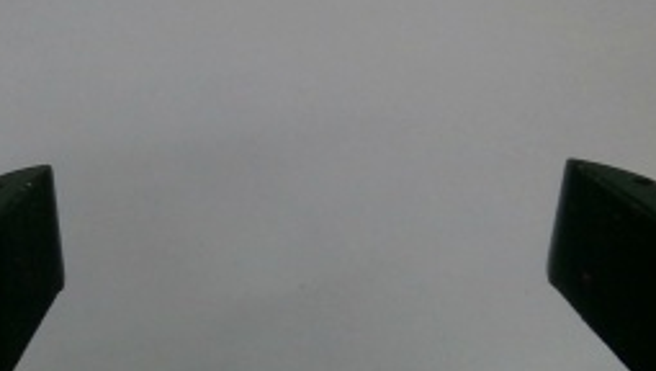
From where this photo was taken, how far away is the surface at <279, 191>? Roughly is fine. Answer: The surface at <279, 191> sits about 7 in away.
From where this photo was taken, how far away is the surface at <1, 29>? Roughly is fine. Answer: The surface at <1, 29> sits about 8 in away.
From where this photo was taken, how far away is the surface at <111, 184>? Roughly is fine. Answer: The surface at <111, 184> sits about 7 in away.
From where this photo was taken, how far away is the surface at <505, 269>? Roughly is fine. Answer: The surface at <505, 269> sits about 7 in away.
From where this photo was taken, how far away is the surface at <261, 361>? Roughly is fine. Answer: The surface at <261, 361> sits about 6 in away.
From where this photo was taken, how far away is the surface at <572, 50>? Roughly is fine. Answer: The surface at <572, 50> sits about 11 in away.
